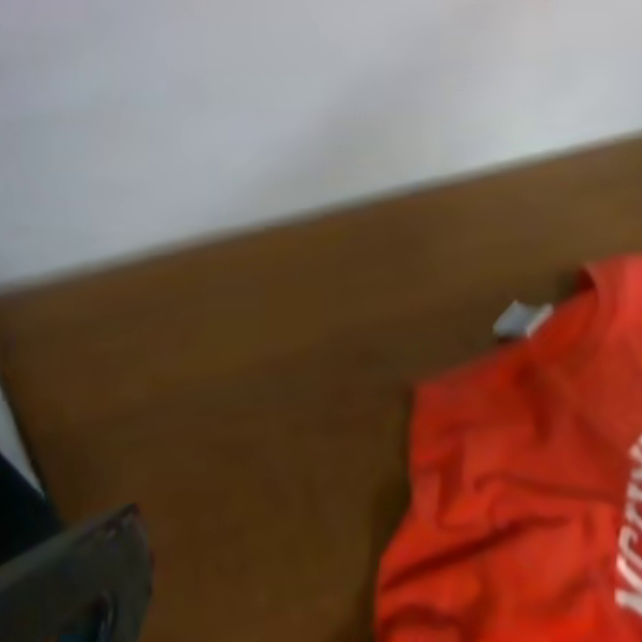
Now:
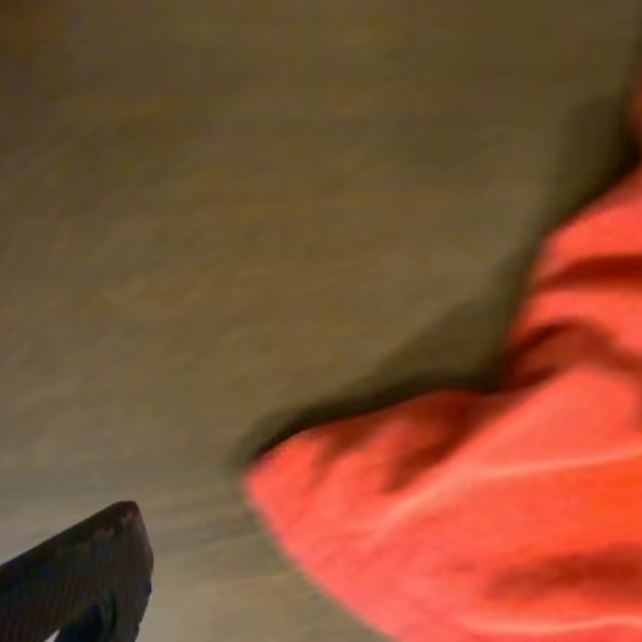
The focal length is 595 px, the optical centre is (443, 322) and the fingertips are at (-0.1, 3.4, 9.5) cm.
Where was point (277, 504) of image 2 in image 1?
out of view
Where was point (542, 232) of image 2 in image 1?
[375, 561]
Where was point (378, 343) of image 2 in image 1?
out of view
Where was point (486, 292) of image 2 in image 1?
[350, 612]
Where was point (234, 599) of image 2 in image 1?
out of view
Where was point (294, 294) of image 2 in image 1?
out of view
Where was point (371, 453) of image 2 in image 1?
out of view
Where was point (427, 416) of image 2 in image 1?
out of view
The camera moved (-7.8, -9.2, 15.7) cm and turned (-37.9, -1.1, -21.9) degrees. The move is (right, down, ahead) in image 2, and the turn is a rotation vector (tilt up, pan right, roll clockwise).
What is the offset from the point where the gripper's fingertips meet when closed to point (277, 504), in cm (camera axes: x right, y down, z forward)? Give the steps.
In image 1: out of view, so can't triangulate
Depth by eye: about 20.1 cm
Right of the camera = (x - centre x) * depth / focal length = (277 - 443) * 20.1 / 595 = -5.6 cm
Down from the camera = (y - centre y) * depth / focal length = (504 - 322) * 20.1 / 595 = 6.1 cm
From the fingertips = (right, down, depth) - fingertips = (-5.6, 6.1, 20.1) - (-0.1, 3.4, 9.5) = (-5.5, 2.7, 10.6) cm
If I closed now, would that point be between the fingertips? no
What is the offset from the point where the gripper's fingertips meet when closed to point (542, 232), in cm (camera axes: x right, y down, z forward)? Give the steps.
In image 1: (375, 561)
Lens distortion: small
With the camera's turn undone = (375, 561) rotated by (37.9, 1.1, 21.9) degrees = (382, 121)
Shift in x = 382 - 542 = -160 px
Pixels from centre = 382 - 443 = -61 px
Depth = (focal length * move right - pixels from centre * move ahead) / shift = (595 * (-7.8) - (-61) * 15.7) / (-160) = (-4641 - (-957.7)) / (-160) = -3683.3 / (-160) = 23.0 cm
Right of the camera = (x - centre x) * depth / focal length = (542 - 443) * 23.0 / 595 = 3.8 cm
Down from the camera = (y - centre y) * depth / focal length = (232 - 322) * 23.0 / 595 = -3.5 cm
From the fingertips = (right, down, depth) - fingertips = (3.8, -3.5, 23.0) - (-0.1, 3.4, 9.5) = (3.9, -6.9, 13.5) cm
If I closed now, would that point be between the fingertips? no
